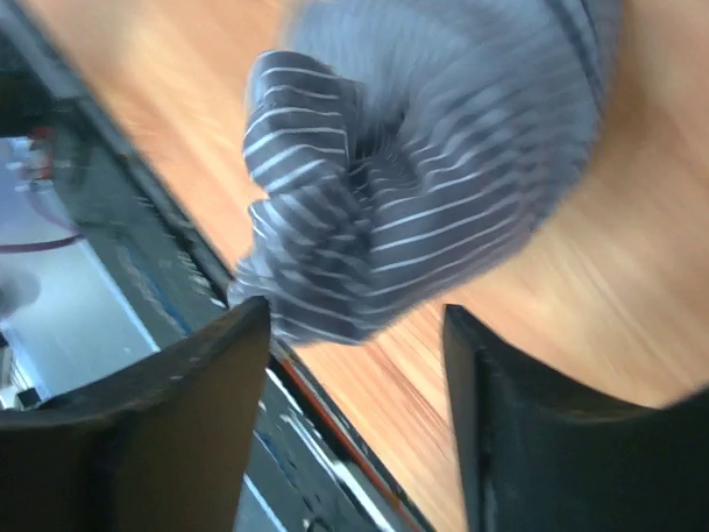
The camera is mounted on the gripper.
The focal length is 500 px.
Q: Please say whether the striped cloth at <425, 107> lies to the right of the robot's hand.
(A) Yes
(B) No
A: A
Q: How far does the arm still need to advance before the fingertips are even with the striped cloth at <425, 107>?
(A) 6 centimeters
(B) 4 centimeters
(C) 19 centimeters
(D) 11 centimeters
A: A
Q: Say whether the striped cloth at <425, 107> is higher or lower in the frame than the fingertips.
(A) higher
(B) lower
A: A
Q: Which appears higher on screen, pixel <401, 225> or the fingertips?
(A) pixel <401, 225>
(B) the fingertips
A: A
